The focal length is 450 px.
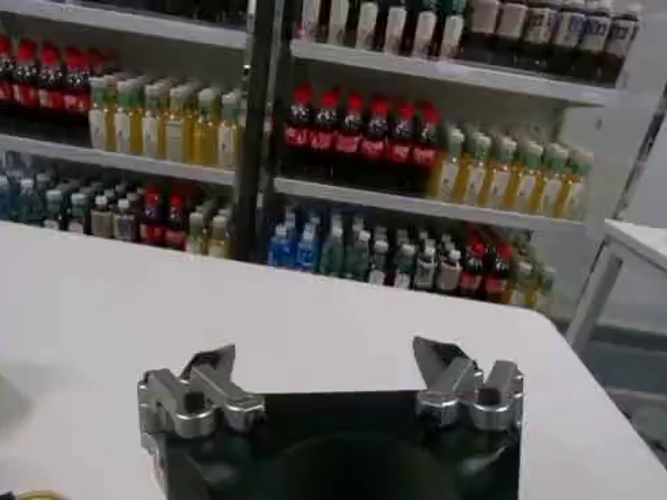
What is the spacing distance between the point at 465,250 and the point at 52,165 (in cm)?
136.8

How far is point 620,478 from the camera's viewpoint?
0.349 metres

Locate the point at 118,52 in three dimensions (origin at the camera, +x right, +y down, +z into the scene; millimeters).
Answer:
(-695, -638, 1432)

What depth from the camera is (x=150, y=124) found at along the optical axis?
122.5 cm

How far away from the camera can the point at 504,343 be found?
1.667 feet

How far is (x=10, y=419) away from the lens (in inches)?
11.69

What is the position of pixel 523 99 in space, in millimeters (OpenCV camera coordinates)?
(625, -493, 1507)

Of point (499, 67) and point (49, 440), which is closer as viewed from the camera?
point (49, 440)

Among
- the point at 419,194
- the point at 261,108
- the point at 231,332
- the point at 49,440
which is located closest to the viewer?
the point at 49,440

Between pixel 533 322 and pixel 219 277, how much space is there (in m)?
0.391

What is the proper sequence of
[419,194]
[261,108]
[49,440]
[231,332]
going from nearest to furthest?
1. [49,440]
2. [231,332]
3. [261,108]
4. [419,194]

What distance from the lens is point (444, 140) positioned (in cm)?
125.5

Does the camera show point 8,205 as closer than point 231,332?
No

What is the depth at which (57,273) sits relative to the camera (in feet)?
1.577

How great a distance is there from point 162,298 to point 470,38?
1.073m

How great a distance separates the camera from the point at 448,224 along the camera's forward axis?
151.2cm

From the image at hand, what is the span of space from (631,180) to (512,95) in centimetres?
50.2

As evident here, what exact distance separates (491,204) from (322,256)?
0.501 m

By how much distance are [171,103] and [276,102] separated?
0.307 m

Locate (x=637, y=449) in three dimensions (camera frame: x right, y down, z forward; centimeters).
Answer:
(25.8, 16.9, 38.4)

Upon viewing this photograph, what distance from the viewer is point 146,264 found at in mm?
535

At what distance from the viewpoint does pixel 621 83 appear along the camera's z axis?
1.212 meters

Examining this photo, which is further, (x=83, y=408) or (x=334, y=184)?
(x=334, y=184)
